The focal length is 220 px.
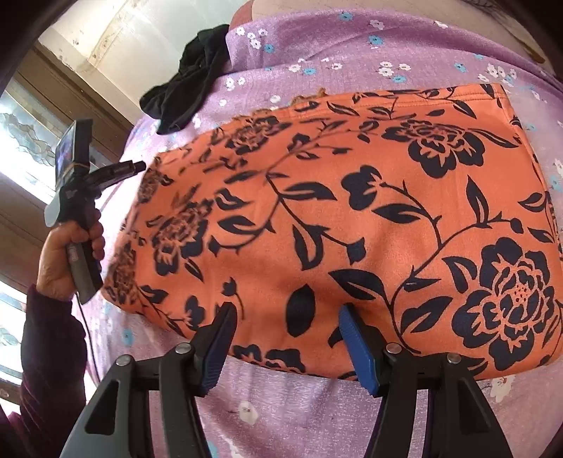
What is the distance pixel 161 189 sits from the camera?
0.22 meters

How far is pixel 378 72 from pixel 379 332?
0.33m

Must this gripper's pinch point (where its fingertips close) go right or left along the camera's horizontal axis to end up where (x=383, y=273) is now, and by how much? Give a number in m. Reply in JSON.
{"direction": "right", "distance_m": 0.050}

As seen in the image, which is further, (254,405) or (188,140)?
(188,140)

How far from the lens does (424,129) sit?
0.12 m

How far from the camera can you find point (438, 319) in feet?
0.29

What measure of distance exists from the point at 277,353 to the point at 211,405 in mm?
84

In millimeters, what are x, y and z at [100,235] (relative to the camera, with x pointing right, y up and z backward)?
(-230, 16, -195)

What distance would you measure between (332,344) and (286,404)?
2.26 inches

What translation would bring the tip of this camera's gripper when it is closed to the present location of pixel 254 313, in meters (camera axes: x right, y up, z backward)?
(-0.020, -0.004, -0.001)

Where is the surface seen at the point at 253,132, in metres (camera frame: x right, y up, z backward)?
(-0.035, 0.125, -0.209)

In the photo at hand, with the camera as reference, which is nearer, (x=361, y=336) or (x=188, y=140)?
(x=361, y=336)

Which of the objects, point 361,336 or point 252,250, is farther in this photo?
point 252,250

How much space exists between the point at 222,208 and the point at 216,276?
0.165ft

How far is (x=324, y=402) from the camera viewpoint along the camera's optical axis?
0.362ft

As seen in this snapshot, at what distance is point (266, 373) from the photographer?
5.31 inches

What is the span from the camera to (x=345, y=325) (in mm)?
99

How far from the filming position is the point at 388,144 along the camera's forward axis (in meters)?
0.13

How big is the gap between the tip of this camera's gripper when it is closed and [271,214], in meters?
0.06

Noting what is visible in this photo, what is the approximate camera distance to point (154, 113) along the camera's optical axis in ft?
1.30

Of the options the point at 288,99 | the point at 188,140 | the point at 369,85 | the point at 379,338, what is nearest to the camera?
the point at 379,338

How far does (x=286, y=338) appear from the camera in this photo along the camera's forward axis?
0.397 feet

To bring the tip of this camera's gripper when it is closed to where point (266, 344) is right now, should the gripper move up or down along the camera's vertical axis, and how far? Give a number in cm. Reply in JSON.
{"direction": "down", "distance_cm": 2.3}

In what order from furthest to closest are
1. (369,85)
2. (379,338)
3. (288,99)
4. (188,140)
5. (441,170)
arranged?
(188,140) → (288,99) → (369,85) → (441,170) → (379,338)

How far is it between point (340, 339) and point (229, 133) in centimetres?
24.3

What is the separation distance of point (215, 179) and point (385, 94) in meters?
0.20

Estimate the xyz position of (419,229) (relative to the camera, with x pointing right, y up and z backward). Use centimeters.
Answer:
(7.3, 1.0, -10.1)
